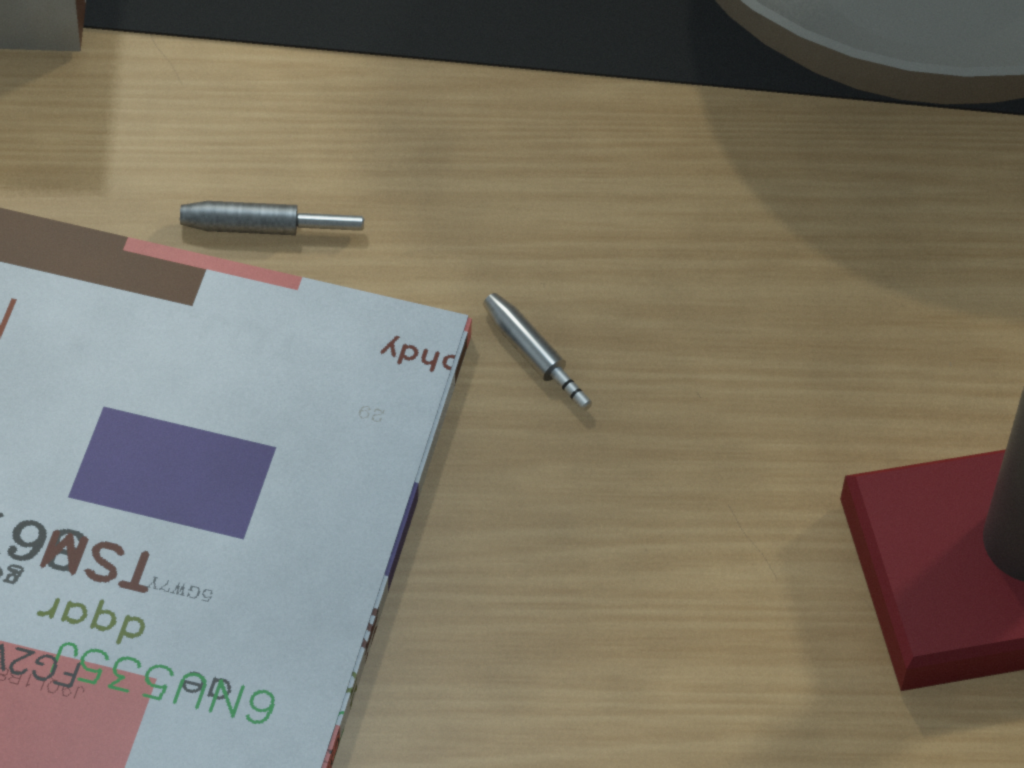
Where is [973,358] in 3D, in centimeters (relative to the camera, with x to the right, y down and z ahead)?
(12.1, -0.7, 89.8)

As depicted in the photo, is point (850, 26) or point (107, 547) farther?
point (850, 26)

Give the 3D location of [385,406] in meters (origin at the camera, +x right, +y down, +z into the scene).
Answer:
(-0.032, 0.006, 0.872)

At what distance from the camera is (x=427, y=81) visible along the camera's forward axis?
0.944m

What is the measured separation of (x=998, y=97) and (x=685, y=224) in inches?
3.52

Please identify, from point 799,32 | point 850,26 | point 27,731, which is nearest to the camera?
point 27,731

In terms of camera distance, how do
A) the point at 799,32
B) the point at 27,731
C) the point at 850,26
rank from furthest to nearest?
the point at 850,26 → the point at 799,32 → the point at 27,731

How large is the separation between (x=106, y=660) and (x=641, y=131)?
219 millimetres

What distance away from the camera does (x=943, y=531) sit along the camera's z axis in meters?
0.850

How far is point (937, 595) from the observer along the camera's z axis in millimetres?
839

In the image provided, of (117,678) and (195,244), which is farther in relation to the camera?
(195,244)

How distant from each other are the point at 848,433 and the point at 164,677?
189mm

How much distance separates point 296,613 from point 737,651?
0.358 ft

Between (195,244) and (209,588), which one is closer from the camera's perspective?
(209,588)

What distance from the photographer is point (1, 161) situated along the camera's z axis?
0.923 m

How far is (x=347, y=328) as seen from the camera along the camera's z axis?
885 millimetres

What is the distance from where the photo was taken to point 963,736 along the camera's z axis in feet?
2.739

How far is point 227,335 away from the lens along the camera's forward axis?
883 millimetres

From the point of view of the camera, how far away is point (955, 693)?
841 mm

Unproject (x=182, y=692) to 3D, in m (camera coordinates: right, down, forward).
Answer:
(-0.079, 0.074, 0.823)

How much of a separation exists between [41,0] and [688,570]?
9.34 inches

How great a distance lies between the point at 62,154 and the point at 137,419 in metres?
0.096

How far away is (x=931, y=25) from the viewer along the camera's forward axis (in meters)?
0.955
